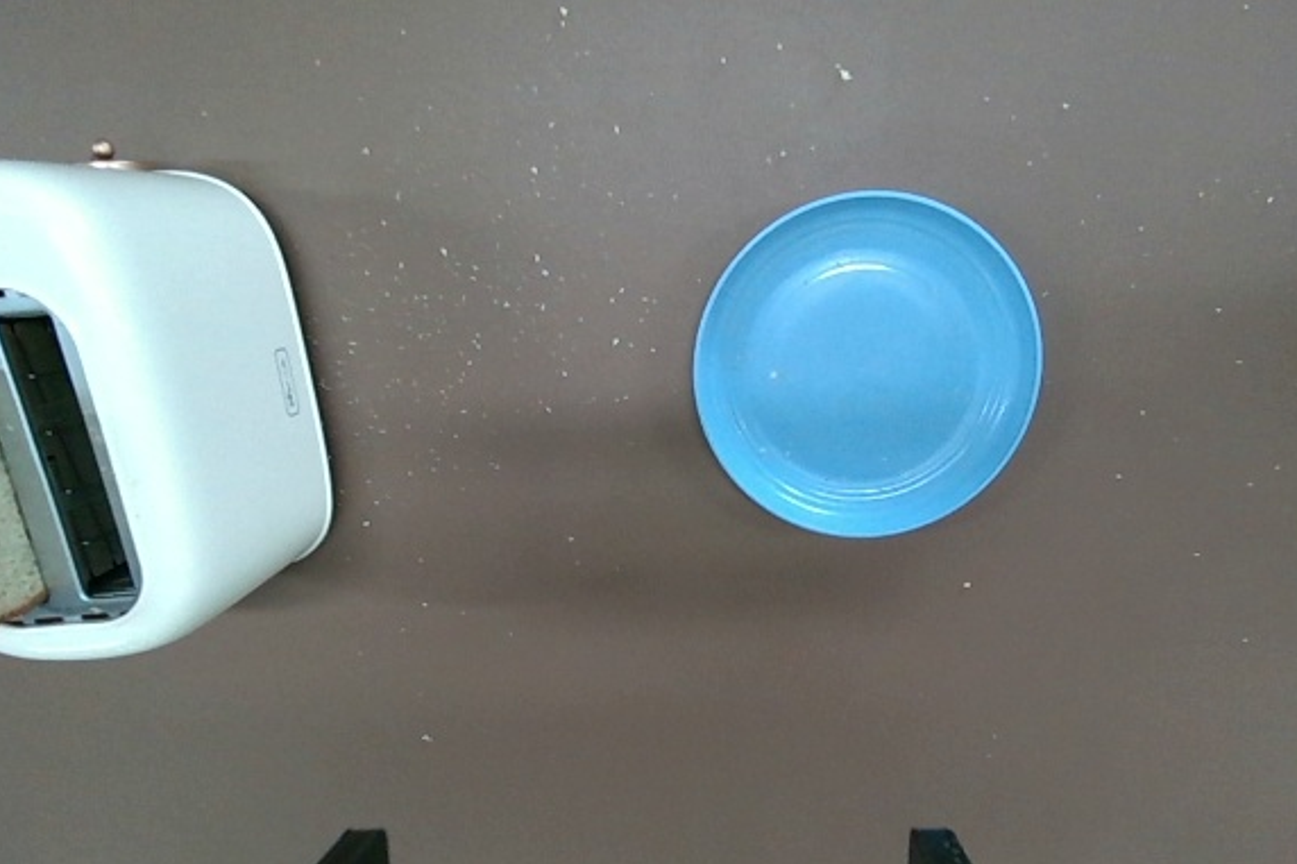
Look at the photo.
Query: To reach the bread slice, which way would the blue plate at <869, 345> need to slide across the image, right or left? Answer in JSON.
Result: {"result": "left"}
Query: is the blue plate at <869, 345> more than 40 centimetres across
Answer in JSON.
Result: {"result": false}
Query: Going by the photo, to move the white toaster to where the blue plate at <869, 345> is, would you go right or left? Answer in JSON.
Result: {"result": "right"}
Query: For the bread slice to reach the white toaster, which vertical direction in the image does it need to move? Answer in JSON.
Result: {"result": "up"}
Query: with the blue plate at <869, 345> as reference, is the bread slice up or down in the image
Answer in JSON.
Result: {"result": "down"}
